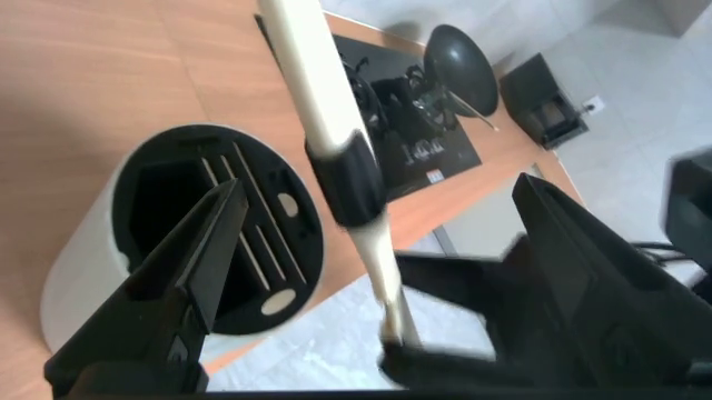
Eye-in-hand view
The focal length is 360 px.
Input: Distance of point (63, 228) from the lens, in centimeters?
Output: About 32.5 cm.
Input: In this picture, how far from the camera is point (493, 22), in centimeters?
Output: Point (493, 22) sits about 127.0 cm away.
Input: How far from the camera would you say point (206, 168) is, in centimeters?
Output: Estimated at 22.1 cm.
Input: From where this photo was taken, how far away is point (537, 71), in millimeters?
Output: Depth: 1558 mm.
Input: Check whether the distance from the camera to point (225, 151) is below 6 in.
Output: nope
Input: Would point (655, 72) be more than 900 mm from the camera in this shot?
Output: yep
